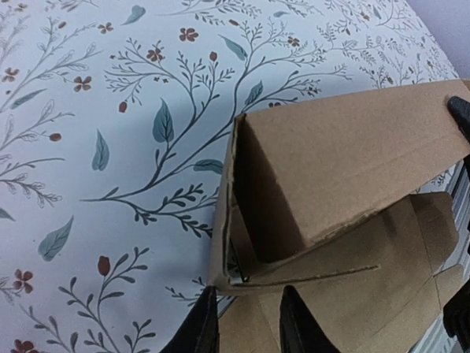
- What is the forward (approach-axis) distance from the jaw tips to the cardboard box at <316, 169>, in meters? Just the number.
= 0.02
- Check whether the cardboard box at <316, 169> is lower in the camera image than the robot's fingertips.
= no
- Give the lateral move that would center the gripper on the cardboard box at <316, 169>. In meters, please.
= 0.02 to the right
